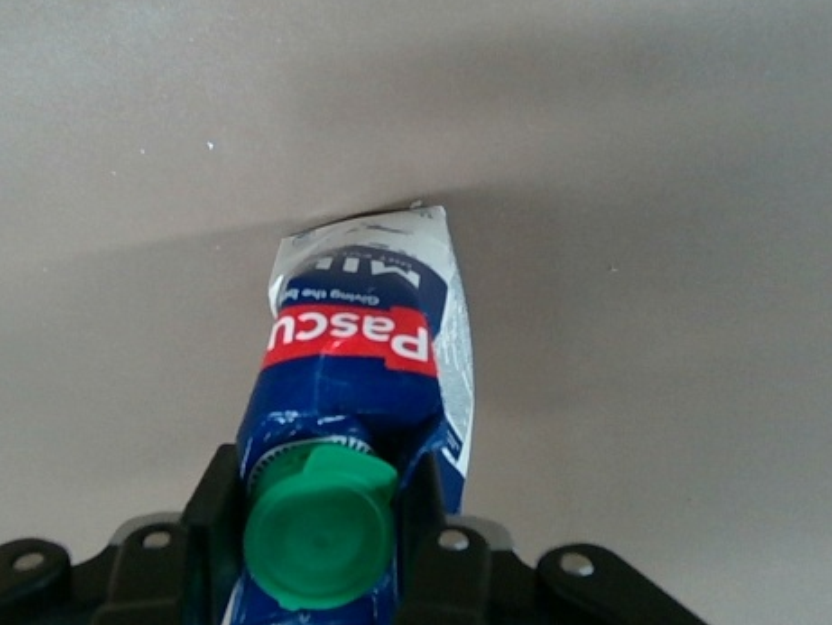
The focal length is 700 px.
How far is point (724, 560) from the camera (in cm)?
38.7
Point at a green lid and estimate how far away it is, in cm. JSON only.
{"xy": [318, 530], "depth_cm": 13.4}
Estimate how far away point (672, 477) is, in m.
0.369
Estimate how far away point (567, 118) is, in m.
0.312
